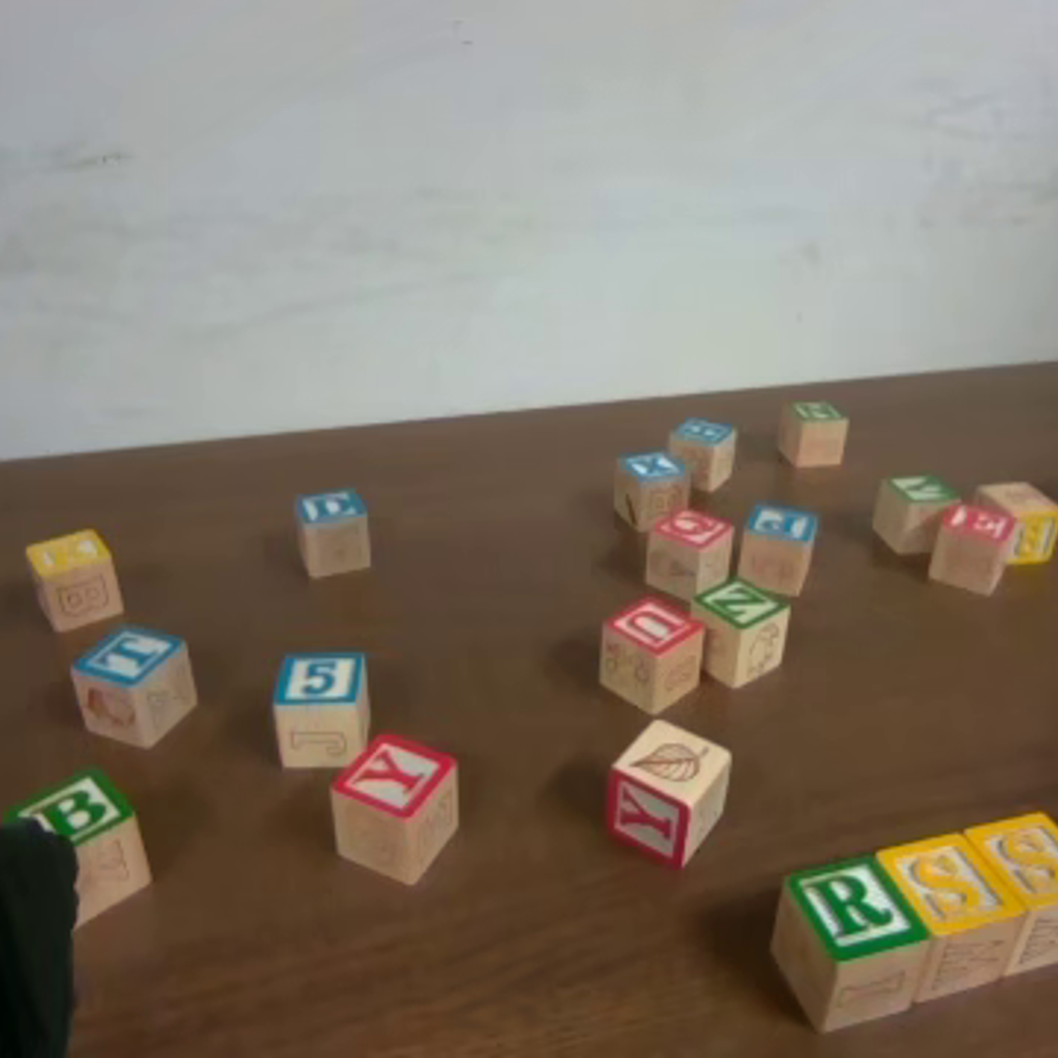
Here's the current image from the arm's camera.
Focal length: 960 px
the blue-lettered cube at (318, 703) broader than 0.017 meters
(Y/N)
Y
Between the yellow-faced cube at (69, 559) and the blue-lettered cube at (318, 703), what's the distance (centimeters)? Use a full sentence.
A string stretched from the yellow-faced cube at (69, 559) to the blue-lettered cube at (318, 703) would measure 16.0 centimeters.
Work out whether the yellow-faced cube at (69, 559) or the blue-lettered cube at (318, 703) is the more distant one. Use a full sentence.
Between the yellow-faced cube at (69, 559) and the blue-lettered cube at (318, 703), the object deeper in the scene is the yellow-faced cube.
